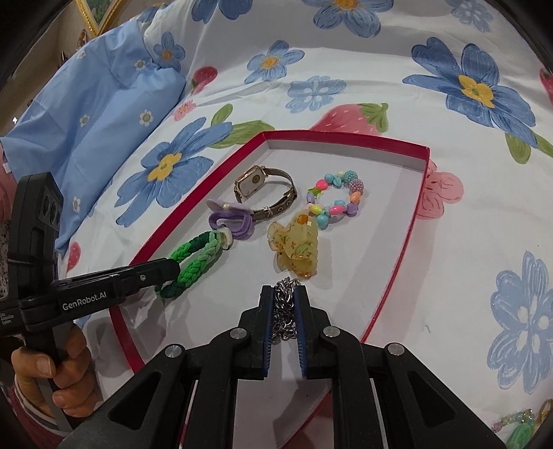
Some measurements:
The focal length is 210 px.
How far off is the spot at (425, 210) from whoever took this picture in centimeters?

14.1 cm

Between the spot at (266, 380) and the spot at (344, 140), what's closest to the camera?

the spot at (266, 380)

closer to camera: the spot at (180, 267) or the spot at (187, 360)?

the spot at (187, 360)

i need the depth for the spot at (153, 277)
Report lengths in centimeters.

14.8 cm

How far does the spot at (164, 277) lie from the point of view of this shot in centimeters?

15.8 cm

